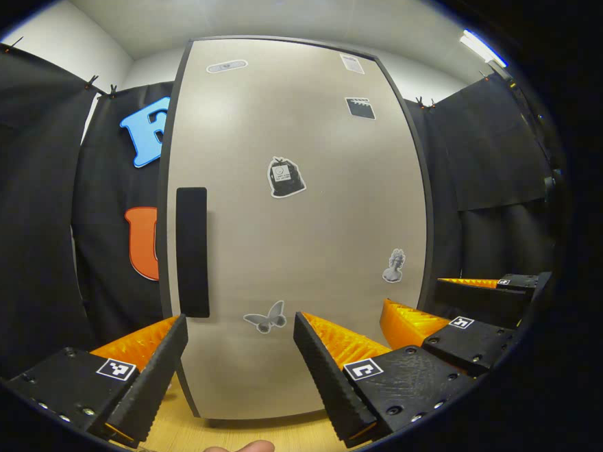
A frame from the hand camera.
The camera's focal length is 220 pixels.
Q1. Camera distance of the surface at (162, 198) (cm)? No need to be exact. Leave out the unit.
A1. 21

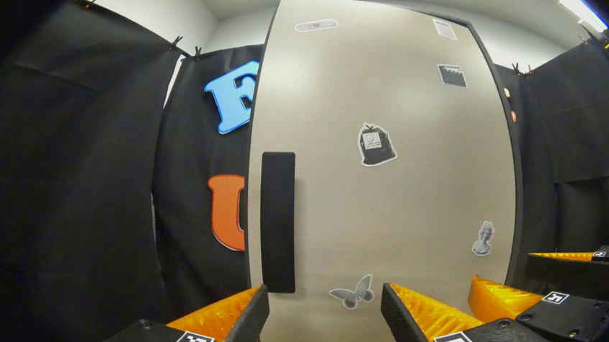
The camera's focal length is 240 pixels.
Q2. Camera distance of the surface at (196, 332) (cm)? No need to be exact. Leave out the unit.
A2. 7

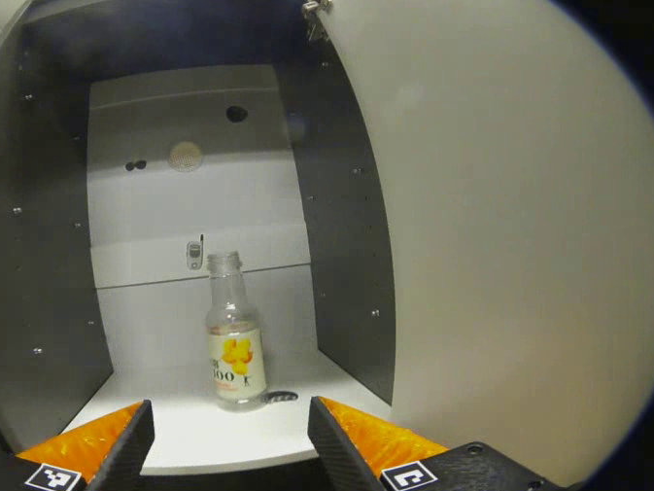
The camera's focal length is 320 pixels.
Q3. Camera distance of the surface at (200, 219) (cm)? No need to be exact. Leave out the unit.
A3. 44

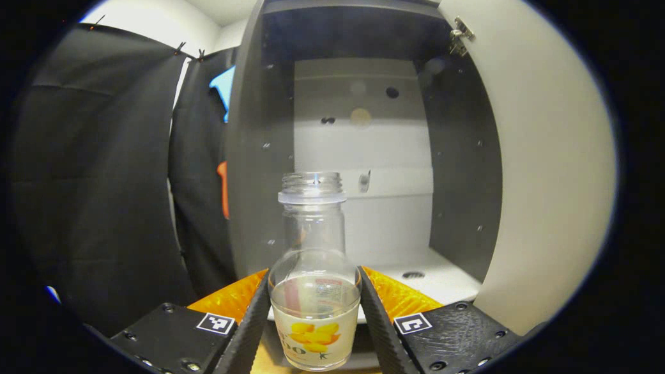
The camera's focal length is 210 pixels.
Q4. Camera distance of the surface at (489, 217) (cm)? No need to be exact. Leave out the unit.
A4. 24

